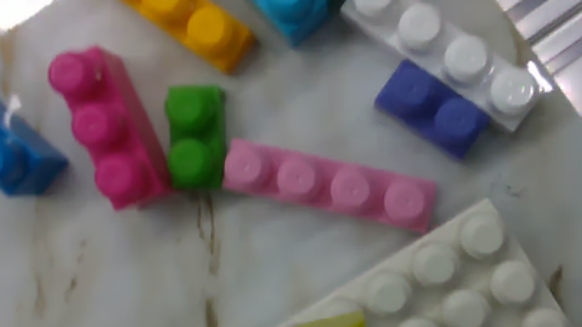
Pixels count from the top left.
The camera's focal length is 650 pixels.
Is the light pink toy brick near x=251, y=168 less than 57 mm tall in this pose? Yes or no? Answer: Yes
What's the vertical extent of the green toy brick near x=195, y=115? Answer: 39 mm
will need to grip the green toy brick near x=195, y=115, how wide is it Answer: 32 mm
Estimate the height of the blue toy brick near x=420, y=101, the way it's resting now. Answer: 40 mm
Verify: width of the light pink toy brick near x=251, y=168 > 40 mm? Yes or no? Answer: No
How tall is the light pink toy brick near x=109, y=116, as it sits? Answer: 57 mm
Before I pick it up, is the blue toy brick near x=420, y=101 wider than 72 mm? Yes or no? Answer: No
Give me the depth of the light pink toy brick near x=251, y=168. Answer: 369 mm
